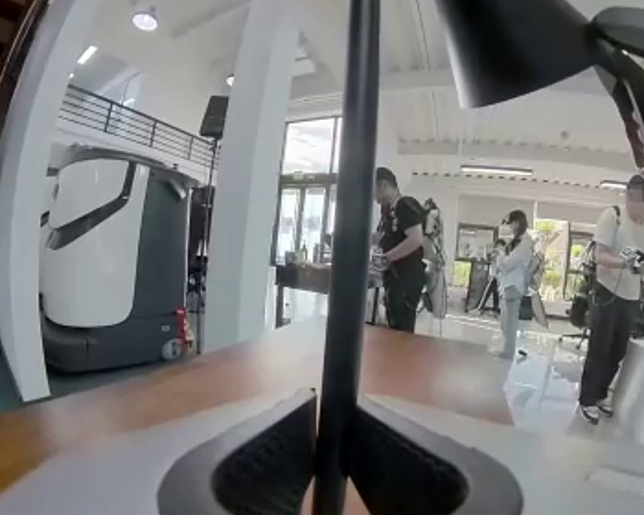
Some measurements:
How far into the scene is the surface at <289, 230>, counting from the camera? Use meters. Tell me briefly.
In this image, the depth of the surface at <289, 230> is roughly 7.28 m.

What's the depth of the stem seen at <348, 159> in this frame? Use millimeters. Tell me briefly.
Measured from the camera, the stem seen at <348, 159> is 90 mm away.

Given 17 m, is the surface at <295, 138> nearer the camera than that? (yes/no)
Yes.

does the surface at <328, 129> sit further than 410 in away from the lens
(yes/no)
No.

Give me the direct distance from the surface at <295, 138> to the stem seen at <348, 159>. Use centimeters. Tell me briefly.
Straight-line distance, the surface at <295, 138> to the stem seen at <348, 159>: 789 cm.

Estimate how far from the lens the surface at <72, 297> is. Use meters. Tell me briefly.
The surface at <72, 297> sits 0.98 m from the camera.

